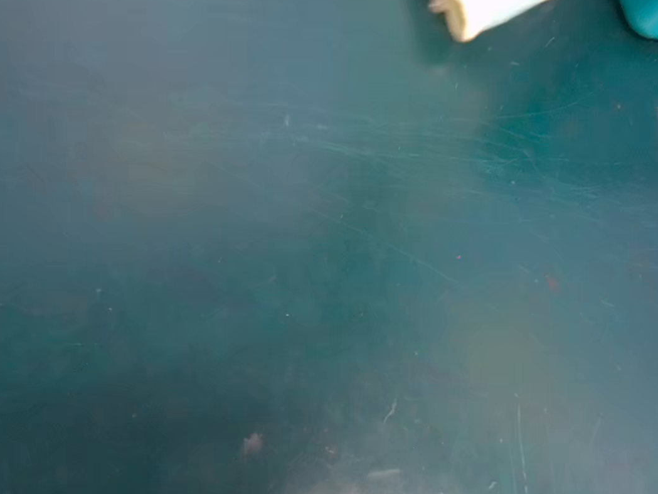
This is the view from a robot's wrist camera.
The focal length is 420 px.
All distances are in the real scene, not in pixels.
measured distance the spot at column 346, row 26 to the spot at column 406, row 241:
0.103m
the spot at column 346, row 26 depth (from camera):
0.221m
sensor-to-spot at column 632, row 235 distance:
0.252m
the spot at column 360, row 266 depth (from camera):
0.177m
